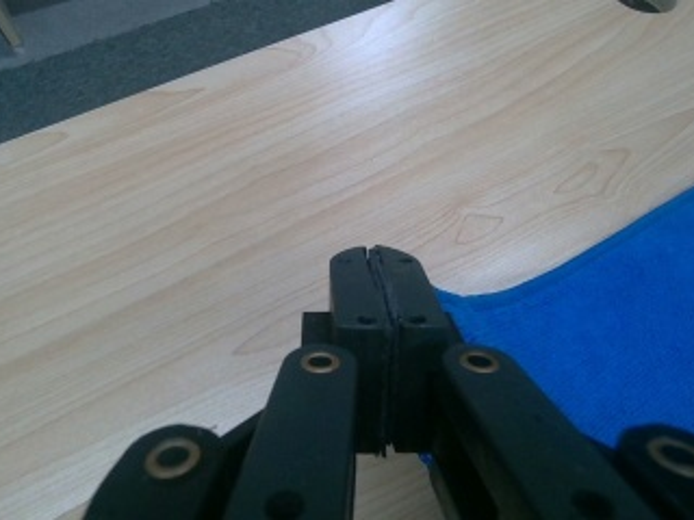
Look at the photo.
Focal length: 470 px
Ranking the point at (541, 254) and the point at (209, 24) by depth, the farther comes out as the point at (209, 24).
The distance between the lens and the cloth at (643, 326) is 23.1 cm.
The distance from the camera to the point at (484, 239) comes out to 25.1 cm.
